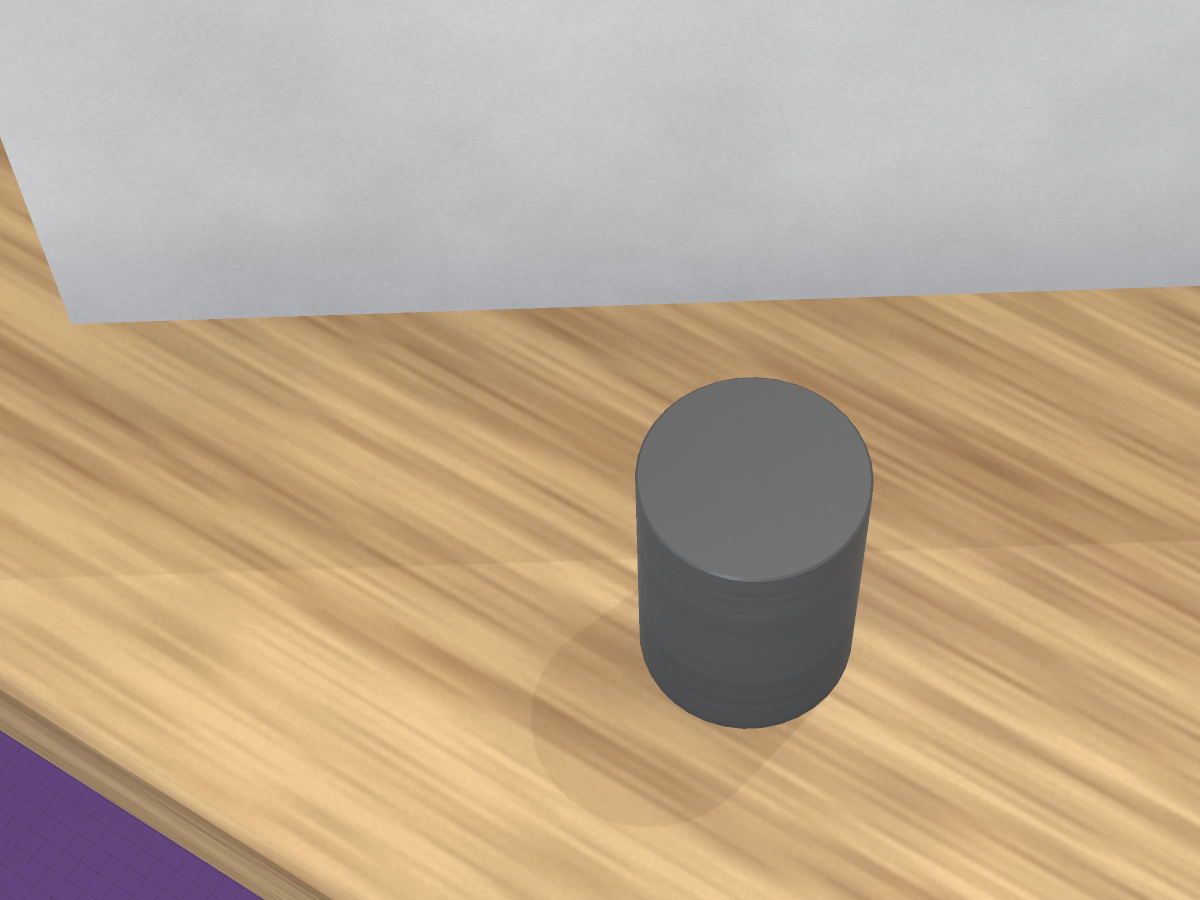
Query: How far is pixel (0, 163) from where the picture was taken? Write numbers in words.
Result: eighteen inches
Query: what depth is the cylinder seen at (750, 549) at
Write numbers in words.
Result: fourteen inches
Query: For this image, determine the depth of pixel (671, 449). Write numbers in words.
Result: fourteen inches
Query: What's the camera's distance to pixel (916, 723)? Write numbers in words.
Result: fifteen inches
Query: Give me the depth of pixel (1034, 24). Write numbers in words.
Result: fifteen inches
